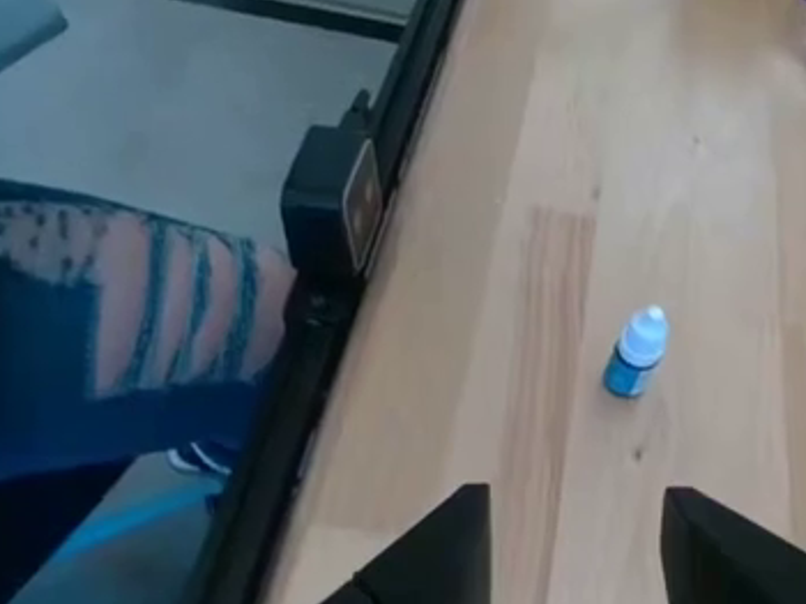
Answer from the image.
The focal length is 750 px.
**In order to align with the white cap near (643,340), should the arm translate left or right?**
right

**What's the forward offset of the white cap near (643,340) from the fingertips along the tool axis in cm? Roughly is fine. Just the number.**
19

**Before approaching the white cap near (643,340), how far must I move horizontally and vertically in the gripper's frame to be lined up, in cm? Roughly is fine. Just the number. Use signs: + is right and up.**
(4, -3)

